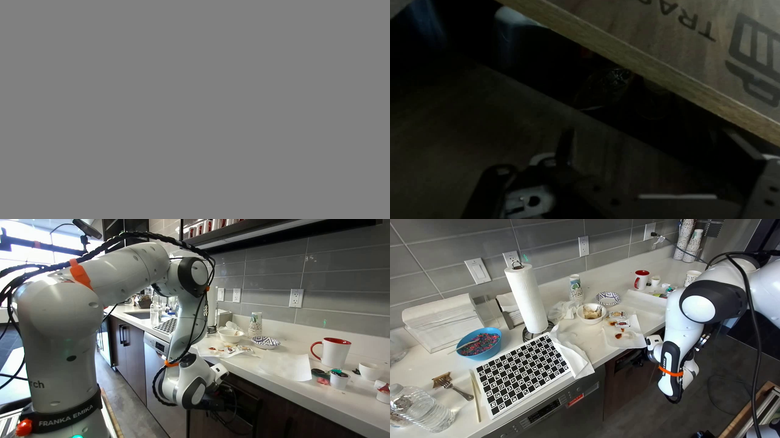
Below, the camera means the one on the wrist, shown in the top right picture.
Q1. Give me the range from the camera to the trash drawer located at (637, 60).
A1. 0.162 m.

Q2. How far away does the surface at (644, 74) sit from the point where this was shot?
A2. 0.169 m.

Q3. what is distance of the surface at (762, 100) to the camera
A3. 0.168 m.

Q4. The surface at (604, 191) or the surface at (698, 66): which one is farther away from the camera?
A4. The surface at (698, 66).

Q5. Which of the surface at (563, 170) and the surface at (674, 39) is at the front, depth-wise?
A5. The surface at (563, 170).

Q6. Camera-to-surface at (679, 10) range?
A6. 0.184 m.

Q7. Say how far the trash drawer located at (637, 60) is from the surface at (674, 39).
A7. 0.032 m.

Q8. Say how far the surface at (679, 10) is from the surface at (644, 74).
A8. 0.058 m.

